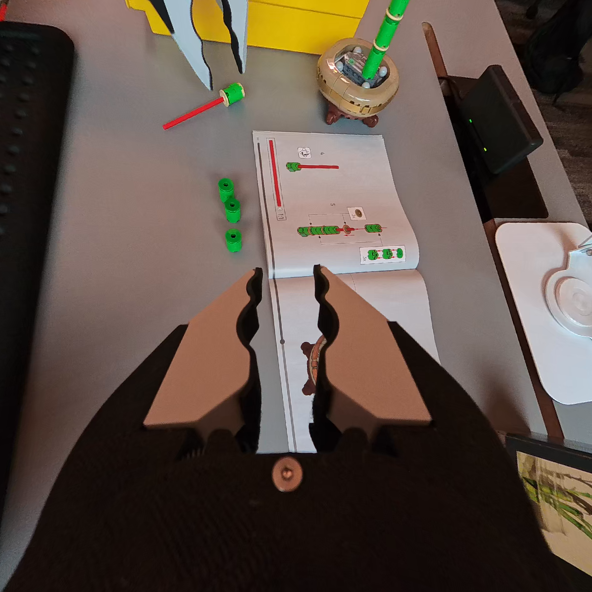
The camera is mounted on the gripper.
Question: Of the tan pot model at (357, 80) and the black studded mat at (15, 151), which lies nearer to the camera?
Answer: black studded mat

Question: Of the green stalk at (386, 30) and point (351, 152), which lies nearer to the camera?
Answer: green stalk at (386, 30)

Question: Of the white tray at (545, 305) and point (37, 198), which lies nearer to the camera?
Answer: point (37, 198)

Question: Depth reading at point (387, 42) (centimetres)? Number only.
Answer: 26.9

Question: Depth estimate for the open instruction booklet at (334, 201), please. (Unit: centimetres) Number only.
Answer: 31.4

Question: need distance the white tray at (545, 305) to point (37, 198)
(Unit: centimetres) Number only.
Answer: 56.8

